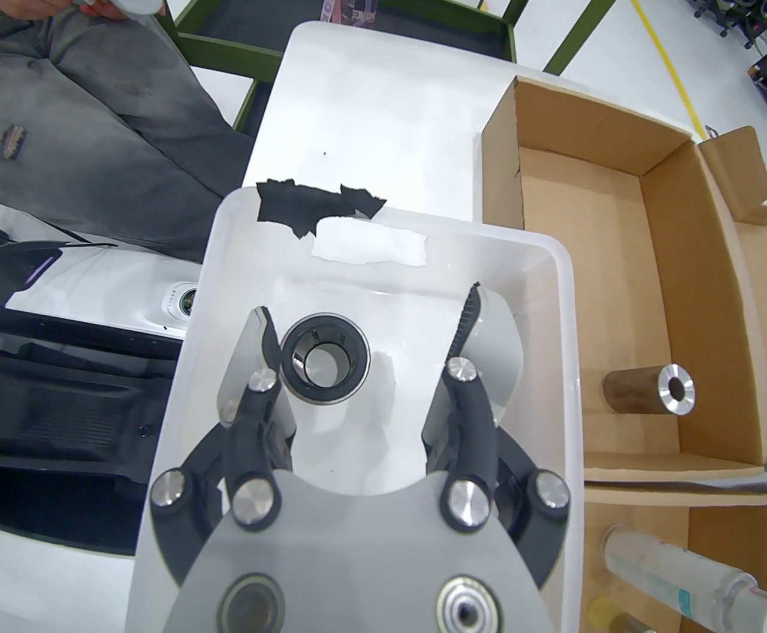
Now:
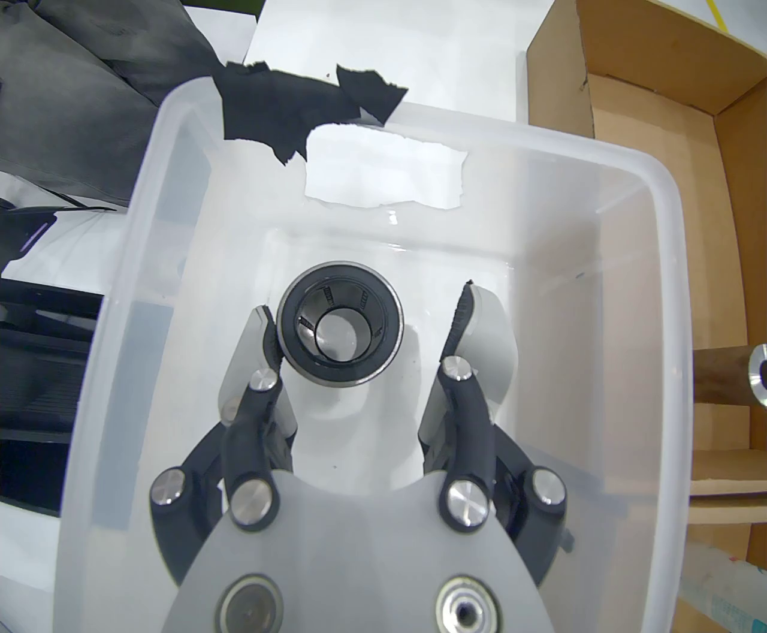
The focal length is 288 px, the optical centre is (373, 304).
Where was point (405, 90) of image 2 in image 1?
[385, 200]
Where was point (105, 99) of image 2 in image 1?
[121, 151]
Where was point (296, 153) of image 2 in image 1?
[309, 232]
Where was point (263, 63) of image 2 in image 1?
[291, 180]
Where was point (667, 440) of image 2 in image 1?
[565, 431]
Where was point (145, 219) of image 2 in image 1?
[210, 284]
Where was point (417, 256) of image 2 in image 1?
[396, 298]
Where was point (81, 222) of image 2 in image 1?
[87, 257]
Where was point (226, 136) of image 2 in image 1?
[259, 219]
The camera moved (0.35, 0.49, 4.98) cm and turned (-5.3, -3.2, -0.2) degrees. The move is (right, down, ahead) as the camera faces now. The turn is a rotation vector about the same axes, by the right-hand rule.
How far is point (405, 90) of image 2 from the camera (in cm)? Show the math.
Match in image 1: (385, 200)
Lens distortion: too large to triangulate
Depth: about 9.5 cm
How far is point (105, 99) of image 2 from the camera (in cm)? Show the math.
Match in image 1: (121, 151)
Lens distortion: too large to triangulate
Depth: about 33.0 cm
